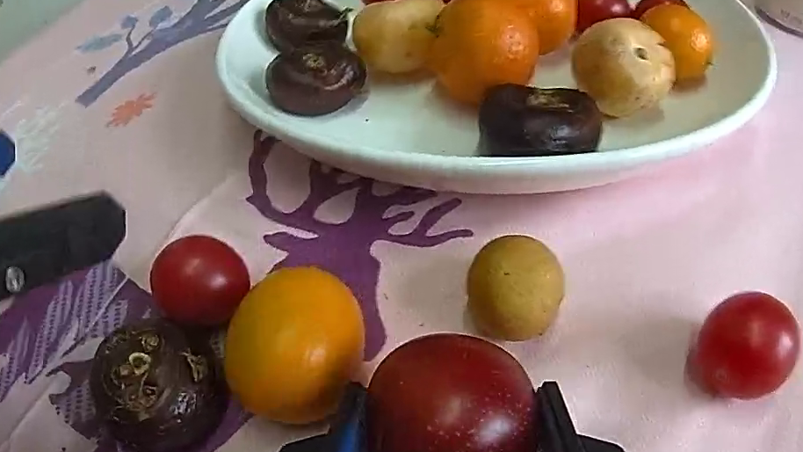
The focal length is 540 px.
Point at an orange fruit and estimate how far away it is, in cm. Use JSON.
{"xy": [297, 330], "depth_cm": 12.4}
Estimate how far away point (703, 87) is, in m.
0.213
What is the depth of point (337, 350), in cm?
12.7
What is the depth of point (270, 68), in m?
0.206
